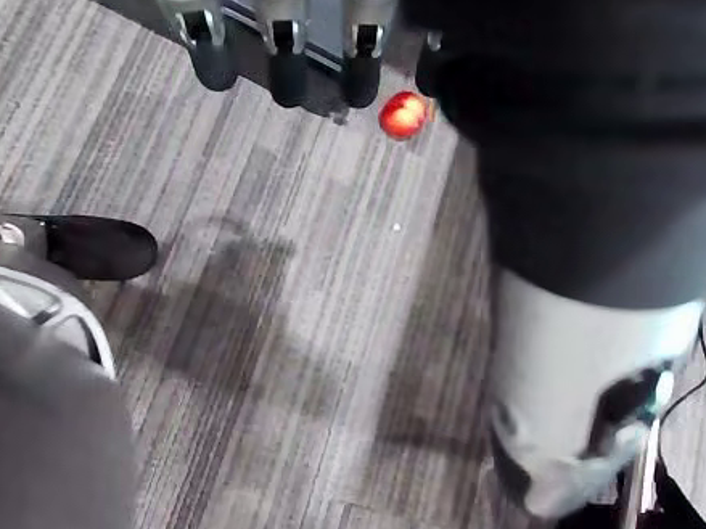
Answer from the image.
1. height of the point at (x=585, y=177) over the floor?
It's 529 mm up.
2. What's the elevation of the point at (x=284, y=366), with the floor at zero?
It's 0 mm up.
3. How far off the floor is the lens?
The camera is at 578 mm.
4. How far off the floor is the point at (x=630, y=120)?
It's 537 mm up.
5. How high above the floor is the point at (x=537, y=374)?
Its height is 502 mm.
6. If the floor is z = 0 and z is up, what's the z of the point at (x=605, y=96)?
It's 537 mm up.
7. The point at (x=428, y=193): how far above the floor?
Its height is 0 mm.
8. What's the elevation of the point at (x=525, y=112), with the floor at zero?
It's 528 mm up.
